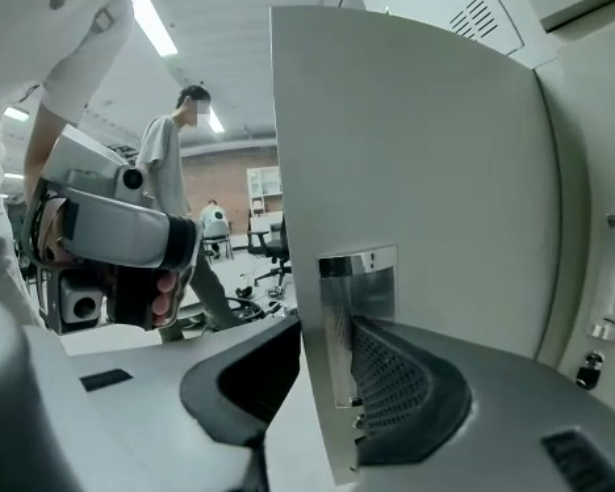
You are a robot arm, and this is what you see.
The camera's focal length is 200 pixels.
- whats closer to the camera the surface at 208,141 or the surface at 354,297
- the surface at 354,297
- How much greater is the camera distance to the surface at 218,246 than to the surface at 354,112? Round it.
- about 154 inches
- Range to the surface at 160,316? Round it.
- about 6 inches
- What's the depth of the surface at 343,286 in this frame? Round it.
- about 4 inches
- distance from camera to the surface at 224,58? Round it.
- about 68 inches
